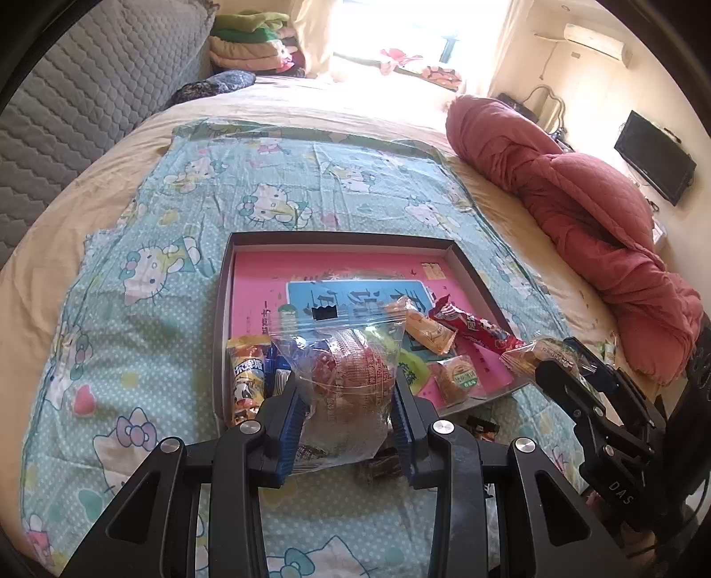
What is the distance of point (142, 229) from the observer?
0.283 metres

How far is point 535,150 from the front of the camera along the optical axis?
23.34 inches

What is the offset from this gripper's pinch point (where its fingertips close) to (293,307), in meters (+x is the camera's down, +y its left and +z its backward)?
(-0.033, 0.056, -0.142)

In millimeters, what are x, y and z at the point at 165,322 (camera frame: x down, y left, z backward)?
(17, 178, -222)

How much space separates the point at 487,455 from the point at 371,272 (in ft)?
0.909

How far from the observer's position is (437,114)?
124.7 centimetres

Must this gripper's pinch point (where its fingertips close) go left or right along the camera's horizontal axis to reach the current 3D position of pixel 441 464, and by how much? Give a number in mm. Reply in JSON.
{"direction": "right", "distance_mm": 27}

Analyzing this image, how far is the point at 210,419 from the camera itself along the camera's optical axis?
183mm

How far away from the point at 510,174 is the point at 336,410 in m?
0.859

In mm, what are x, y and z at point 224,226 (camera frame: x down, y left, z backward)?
(-104, 166, -327)

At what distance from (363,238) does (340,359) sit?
0.257 m

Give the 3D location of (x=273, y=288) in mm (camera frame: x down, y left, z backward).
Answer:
(-17, 80, -280)

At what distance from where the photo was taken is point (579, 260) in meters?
0.518

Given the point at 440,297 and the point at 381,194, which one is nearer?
the point at 440,297

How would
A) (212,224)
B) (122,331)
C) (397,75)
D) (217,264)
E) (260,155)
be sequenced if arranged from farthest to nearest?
(397,75) > (260,155) > (212,224) > (217,264) > (122,331)

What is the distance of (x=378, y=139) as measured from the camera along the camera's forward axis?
60.7 cm

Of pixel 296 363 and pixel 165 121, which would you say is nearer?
pixel 296 363

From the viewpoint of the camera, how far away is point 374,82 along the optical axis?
2.035 meters

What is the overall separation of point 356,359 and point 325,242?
245mm

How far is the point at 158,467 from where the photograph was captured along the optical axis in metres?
0.052

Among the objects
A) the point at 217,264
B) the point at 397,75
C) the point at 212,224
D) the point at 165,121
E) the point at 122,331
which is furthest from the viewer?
the point at 397,75

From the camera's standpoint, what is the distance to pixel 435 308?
0.297 metres

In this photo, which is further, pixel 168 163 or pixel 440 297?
pixel 168 163

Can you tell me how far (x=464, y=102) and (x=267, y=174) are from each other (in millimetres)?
681

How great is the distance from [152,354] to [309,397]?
7.86 inches

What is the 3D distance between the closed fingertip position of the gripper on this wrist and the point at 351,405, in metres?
0.036

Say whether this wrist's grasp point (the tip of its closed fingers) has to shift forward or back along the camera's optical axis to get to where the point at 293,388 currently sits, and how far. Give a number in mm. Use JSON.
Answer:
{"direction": "back", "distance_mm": 33}
